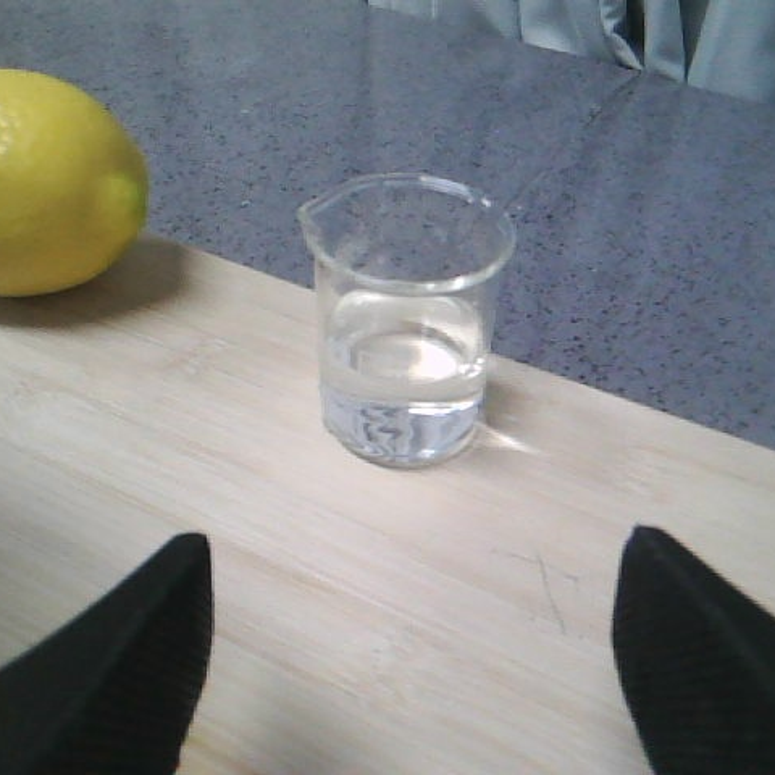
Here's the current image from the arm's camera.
**What translation, sideways and vertical only, points the jaws at the lemon in centimetres? Answer in JSON. Use signs: + is right and up.**
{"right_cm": -10.4, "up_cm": 4.5}

**What advance is still needed to bring the fingertips level with the lemon in centimetres? Answer in JSON.**
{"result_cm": 11.6}

